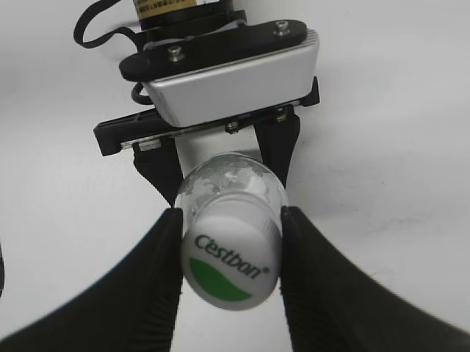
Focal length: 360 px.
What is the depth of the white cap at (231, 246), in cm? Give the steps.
True span ≈ 3.4 cm
Opposite edges: (231, 193), (231, 309)
Apparent span = 309 - 193 = 116 px
Distance from the camera = focal length * true span / apparent span = 360 * 3.4 / 116 = 10.6 cm
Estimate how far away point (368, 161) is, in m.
0.28
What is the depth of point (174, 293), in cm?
10.3
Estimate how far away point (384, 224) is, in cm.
28.3
